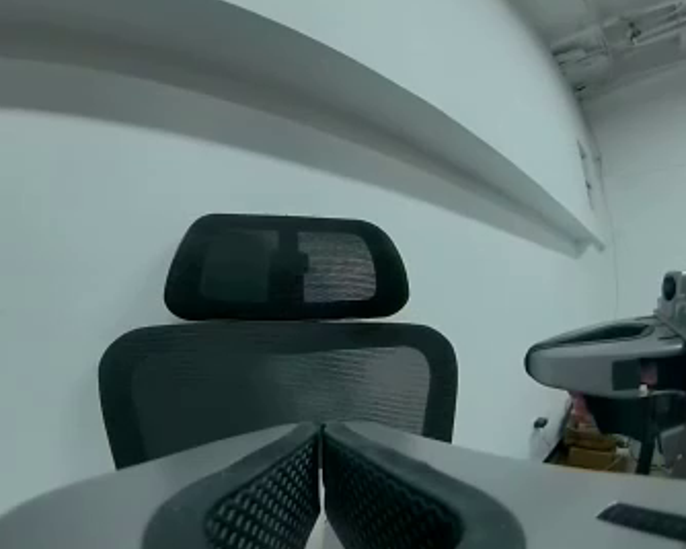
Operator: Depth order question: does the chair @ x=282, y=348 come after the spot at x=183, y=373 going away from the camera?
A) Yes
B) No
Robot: A
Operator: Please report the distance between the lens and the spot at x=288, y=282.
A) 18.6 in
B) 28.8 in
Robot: A
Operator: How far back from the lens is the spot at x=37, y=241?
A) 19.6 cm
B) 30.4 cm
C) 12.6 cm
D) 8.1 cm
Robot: B
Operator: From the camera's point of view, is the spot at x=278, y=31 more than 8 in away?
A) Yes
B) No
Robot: A
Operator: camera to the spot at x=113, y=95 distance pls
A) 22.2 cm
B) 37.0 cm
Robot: B
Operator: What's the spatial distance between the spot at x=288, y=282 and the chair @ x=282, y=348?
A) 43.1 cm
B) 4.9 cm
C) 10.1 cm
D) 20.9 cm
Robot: C
